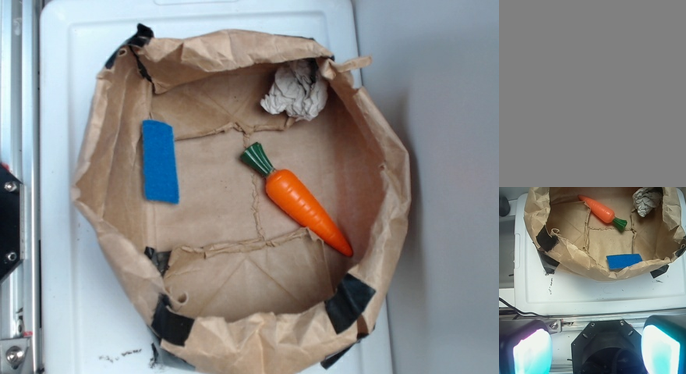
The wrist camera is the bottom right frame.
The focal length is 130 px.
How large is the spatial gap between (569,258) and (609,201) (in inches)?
8.48

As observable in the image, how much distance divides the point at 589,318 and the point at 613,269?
11.6 centimetres

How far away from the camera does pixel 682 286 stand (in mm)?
281

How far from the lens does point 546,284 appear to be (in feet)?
0.932

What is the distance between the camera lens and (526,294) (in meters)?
0.282

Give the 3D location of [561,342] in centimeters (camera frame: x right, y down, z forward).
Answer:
(-6.7, 13.4, 27.3)

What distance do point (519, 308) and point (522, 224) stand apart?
19.8 centimetres

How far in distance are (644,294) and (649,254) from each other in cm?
8.9

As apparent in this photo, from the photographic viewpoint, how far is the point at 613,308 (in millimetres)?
278

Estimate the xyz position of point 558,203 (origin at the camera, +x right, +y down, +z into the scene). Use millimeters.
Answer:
(-80, -178, 292)

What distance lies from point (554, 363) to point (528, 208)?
30.4 centimetres

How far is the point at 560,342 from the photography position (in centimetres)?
27.3

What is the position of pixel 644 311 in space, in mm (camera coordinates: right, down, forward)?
(114, 68, 277)

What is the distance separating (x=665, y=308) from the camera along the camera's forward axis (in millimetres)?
277

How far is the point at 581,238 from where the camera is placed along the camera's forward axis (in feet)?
0.949

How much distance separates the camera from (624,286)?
0.924 ft

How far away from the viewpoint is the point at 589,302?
0.280 metres

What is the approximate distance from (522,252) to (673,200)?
308mm
